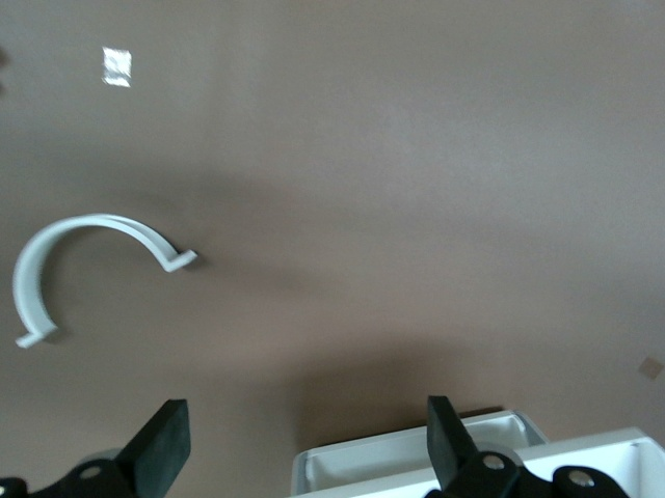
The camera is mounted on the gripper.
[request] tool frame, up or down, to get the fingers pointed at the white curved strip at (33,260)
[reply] The gripper should go up.
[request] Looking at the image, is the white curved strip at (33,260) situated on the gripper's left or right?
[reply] Left, that's it.
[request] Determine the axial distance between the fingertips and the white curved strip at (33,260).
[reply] 237 millimeters.
